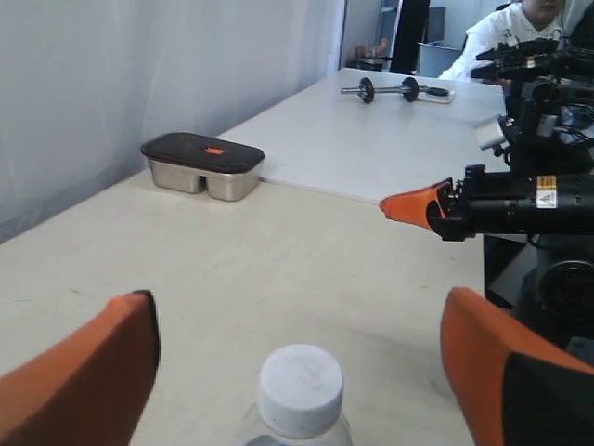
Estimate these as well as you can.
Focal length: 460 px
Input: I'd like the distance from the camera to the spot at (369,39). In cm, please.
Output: roughly 368.4 cm
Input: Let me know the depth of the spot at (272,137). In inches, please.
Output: roughly 50.0 in
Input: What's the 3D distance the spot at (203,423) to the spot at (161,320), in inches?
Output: roughly 6.4 in
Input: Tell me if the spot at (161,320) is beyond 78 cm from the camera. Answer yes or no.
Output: no
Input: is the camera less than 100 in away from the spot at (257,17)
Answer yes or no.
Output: yes
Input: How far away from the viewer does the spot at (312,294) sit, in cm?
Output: roughly 65.1 cm
